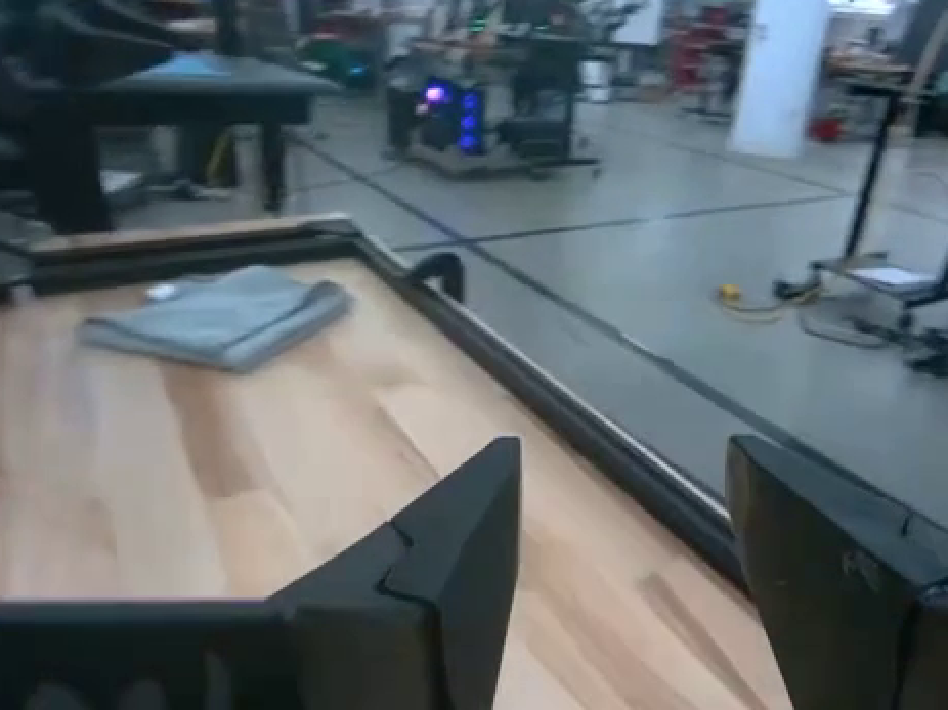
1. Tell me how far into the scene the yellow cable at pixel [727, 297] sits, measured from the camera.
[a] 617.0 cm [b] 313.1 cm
b
